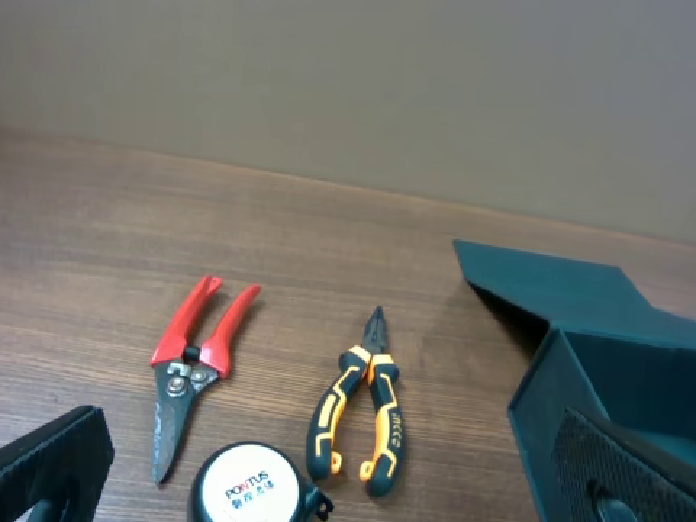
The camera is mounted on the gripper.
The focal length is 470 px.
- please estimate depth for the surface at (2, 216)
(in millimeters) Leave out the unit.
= 425
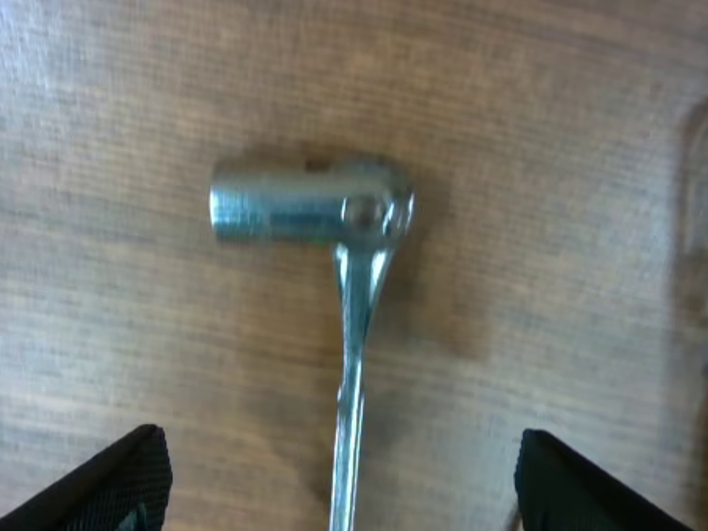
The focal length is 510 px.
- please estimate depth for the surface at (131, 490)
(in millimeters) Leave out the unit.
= 78
